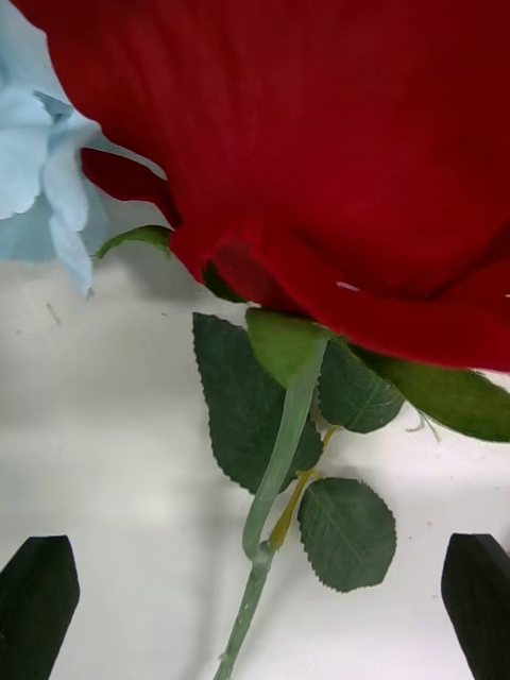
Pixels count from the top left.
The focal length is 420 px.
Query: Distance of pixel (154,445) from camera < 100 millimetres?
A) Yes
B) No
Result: B)
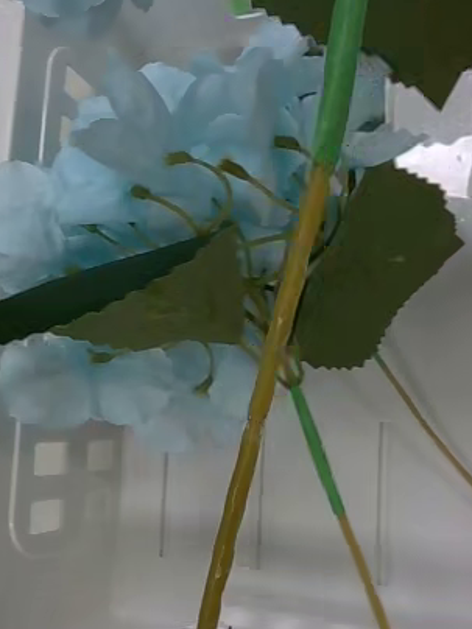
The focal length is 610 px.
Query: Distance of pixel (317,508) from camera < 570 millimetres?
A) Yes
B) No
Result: A)
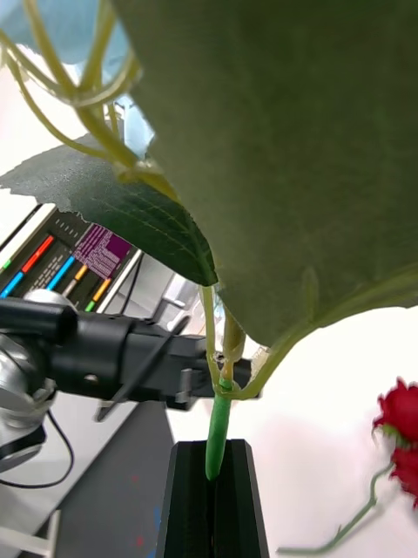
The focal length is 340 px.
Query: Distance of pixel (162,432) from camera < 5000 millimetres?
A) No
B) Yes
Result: B)
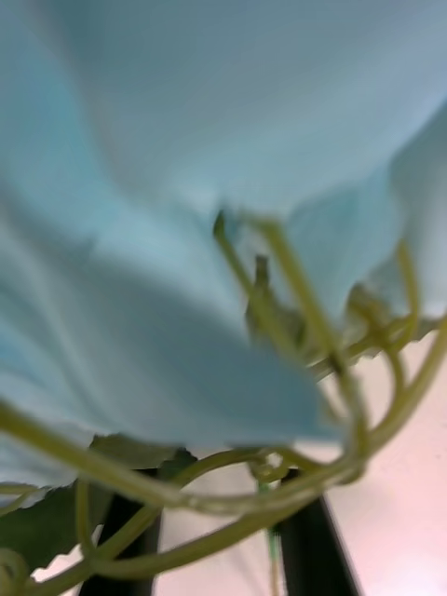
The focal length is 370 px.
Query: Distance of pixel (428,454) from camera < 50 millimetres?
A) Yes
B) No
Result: B)
